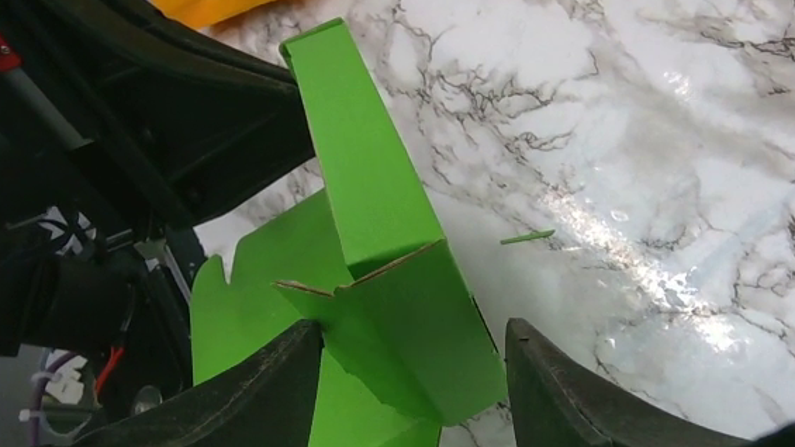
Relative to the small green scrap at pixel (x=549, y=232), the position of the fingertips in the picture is lower.
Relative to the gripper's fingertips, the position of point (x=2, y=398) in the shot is lower.
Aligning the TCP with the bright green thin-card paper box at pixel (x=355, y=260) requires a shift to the left.
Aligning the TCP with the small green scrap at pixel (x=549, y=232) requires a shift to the right.
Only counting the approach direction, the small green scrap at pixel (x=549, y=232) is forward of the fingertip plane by 104 mm.
